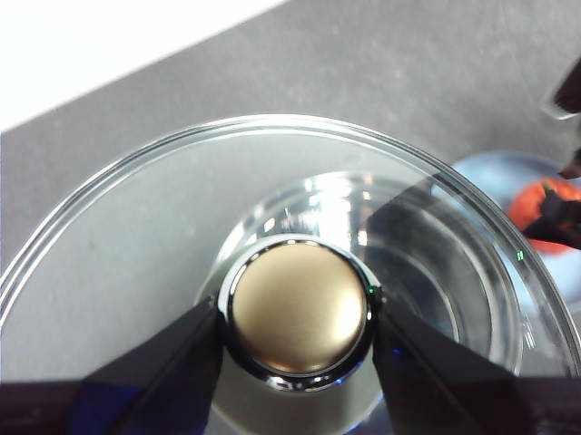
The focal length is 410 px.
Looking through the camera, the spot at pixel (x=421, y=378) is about 8.7 centimetres away.
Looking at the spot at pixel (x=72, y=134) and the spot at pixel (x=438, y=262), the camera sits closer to the spot at pixel (x=438, y=262).
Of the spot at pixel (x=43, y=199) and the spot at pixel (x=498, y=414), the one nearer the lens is the spot at pixel (x=498, y=414).
